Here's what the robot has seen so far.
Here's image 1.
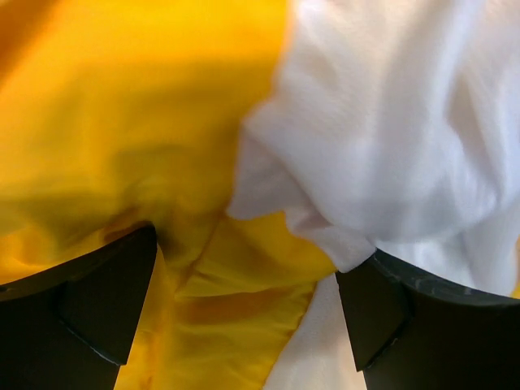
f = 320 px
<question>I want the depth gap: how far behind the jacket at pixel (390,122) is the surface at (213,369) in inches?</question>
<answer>about 1.5 inches</answer>
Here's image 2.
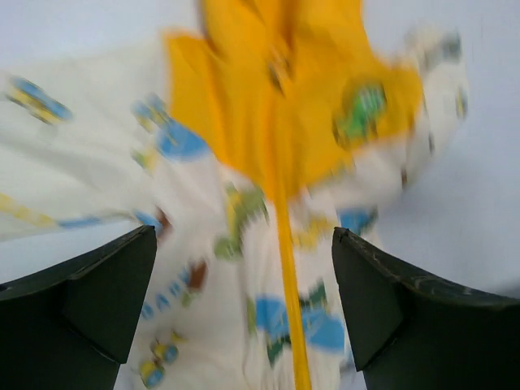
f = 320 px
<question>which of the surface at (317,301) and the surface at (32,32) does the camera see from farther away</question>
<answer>the surface at (317,301)</answer>
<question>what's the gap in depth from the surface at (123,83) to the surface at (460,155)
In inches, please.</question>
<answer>about 7.2 inches</answer>
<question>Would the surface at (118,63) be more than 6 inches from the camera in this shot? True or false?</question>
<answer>true</answer>
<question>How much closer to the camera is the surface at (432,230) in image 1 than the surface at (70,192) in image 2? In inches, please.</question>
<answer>5.7 inches</answer>
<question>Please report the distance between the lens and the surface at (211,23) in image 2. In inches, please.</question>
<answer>about 12.3 inches</answer>
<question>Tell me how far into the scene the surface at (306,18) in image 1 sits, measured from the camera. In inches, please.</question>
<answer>about 4.0 inches</answer>
